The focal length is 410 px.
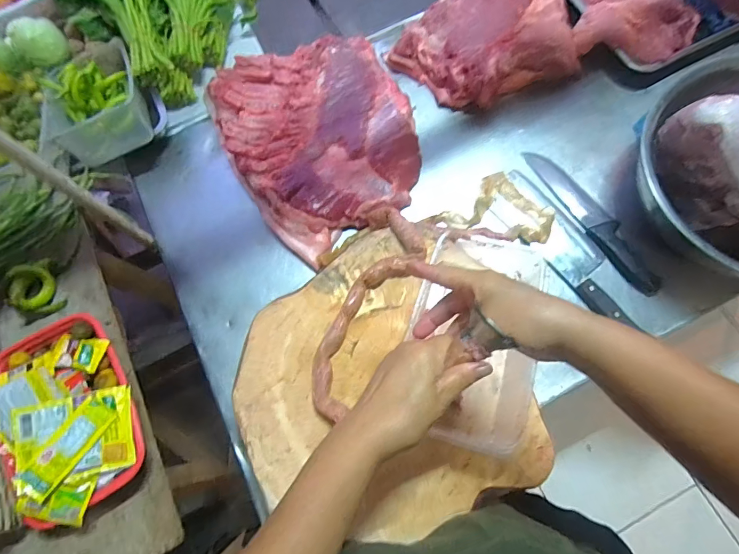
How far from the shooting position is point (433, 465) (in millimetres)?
517

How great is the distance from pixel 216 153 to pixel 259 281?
27.5 centimetres

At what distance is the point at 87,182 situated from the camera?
0.60 meters

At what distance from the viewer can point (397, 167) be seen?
2.366 ft

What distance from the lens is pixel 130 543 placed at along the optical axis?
46.4 centimetres

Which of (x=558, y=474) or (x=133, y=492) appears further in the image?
(x=558, y=474)

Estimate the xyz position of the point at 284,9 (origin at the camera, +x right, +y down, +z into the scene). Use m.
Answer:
(-0.381, -1.199, 1.840)

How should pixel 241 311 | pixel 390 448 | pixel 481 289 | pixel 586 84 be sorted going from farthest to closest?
pixel 586 84 → pixel 241 311 → pixel 481 289 → pixel 390 448

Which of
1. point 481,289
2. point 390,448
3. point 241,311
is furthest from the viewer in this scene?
point 241,311

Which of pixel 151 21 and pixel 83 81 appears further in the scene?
pixel 151 21

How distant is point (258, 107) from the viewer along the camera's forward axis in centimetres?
74.4

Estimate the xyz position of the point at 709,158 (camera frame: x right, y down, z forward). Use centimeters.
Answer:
(45.8, -16.0, 55.3)

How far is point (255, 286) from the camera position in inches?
28.04

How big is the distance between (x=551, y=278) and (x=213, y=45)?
774 mm

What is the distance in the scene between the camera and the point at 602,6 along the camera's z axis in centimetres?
77.6

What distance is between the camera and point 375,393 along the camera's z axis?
33.5 centimetres

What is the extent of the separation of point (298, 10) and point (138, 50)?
53.20 inches

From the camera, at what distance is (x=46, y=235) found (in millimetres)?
575

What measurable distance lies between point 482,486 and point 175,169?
73.7cm

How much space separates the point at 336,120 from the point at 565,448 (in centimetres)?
113.2

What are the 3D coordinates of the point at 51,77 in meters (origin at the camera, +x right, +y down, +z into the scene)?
(-0.584, -0.367, 0.755)

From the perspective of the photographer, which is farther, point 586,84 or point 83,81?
point 586,84

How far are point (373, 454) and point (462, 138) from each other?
24.88 inches
